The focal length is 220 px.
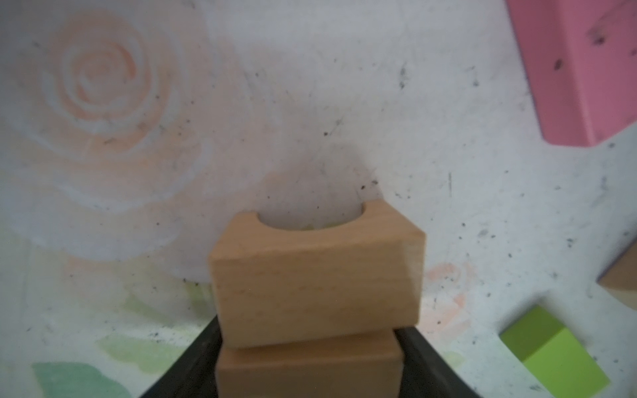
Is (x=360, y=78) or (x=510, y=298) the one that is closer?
(x=360, y=78)

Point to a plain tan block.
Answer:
[310, 370]

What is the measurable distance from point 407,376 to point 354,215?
0.169 feet

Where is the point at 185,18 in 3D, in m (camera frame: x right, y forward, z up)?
(-0.038, 0.069, 0.050)

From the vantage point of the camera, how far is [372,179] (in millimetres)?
86

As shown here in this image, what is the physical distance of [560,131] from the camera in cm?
8.0

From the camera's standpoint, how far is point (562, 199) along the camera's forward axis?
0.312 ft

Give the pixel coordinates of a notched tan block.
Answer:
(315,275)

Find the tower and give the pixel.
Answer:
[312, 310]

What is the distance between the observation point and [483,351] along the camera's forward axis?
11.4cm

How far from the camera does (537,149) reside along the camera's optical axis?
0.290ft

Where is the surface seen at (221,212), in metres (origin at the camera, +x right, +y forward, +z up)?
(-0.034, 0.085, -0.007)

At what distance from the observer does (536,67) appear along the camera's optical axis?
76mm

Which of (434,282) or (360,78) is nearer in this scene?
(360,78)

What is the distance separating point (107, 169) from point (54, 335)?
0.245ft

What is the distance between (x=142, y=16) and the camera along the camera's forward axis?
68mm

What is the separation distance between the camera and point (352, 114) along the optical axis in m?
0.080

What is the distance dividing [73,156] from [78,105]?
0.054 feet

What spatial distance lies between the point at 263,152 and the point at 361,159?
0.118 ft
